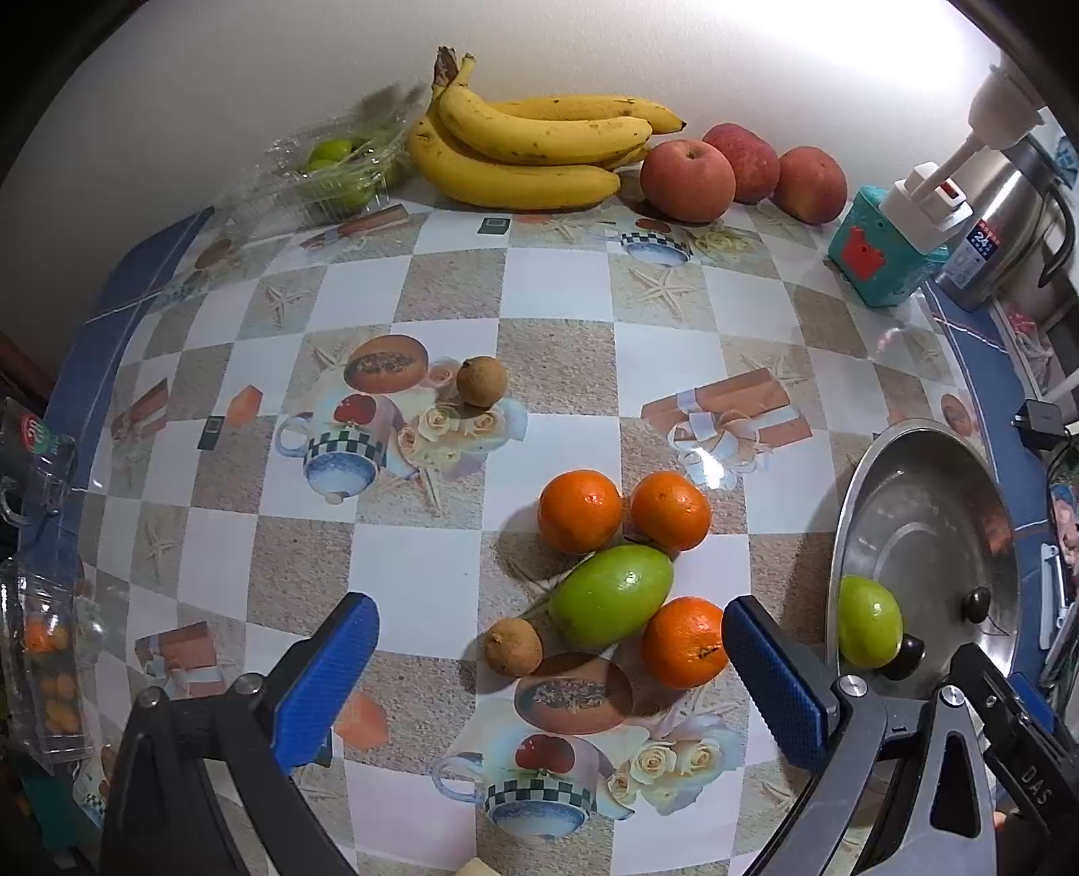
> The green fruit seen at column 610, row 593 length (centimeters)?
5.3
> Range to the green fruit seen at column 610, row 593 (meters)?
0.153
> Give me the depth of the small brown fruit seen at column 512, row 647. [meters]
0.155
